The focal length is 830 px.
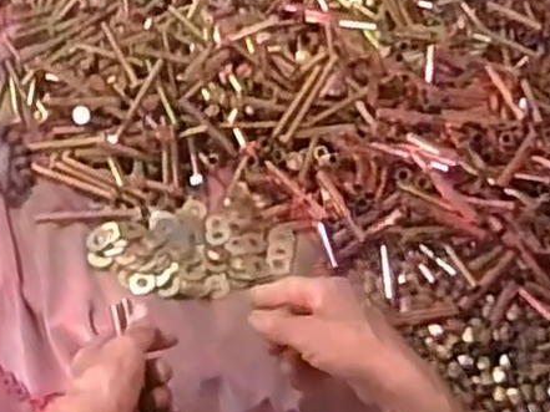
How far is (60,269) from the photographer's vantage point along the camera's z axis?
0.759m

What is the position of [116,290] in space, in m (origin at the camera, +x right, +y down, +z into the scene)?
(-0.147, 0.077, 0.754)

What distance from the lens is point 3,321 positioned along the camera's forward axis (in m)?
0.760

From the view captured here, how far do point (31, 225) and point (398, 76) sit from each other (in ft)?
1.318

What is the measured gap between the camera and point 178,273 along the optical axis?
0.770 m

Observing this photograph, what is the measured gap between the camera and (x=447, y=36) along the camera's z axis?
1065 mm

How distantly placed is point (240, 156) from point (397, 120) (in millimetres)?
164

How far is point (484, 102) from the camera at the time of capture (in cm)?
90.3

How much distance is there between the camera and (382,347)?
591 mm

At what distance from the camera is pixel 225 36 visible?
0.867m

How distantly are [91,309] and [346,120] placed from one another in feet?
1.108

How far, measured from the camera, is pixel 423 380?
56.8cm

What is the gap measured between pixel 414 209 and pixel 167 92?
280 mm

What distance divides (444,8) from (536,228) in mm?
407

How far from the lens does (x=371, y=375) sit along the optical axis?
591 mm

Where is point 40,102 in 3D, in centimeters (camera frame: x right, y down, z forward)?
(-25.7, -11.3, 88.3)

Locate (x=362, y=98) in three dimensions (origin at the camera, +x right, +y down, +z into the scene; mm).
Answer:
(89, -113, 881)

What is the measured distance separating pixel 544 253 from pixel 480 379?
0.523ft
